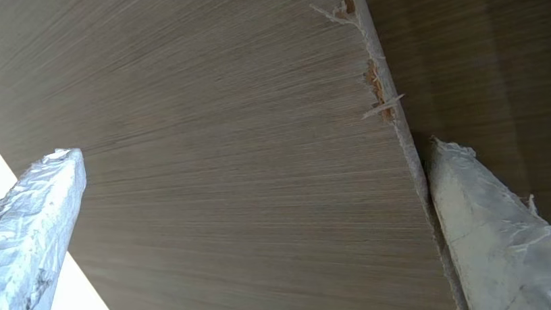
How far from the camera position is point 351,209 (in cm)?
14.2

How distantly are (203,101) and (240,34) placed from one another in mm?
30

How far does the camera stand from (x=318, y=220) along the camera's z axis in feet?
0.498

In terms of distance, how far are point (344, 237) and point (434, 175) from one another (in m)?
0.041

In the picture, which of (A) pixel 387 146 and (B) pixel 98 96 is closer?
(A) pixel 387 146

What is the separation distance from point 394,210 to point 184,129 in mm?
78

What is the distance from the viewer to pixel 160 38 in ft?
0.470

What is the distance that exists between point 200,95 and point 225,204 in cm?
4.7

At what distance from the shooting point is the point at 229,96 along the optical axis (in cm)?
14.3

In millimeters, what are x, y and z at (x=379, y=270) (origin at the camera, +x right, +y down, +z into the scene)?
(35, 39, 150)

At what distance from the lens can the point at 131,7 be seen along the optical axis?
0.465ft

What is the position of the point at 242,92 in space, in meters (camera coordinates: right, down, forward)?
(-0.011, -0.020, 0.140)

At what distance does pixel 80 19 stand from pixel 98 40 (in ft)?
0.034

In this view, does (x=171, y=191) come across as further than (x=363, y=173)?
Yes

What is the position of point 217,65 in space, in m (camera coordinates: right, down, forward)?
(-0.019, -0.028, 0.139)

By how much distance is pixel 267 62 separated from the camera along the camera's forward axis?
0.129 m

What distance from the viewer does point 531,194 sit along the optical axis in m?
0.127

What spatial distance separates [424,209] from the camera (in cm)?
12.9

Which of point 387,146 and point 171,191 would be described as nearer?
point 387,146

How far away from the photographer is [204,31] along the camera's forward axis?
13.4 centimetres

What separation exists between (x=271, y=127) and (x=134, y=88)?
0.058 meters
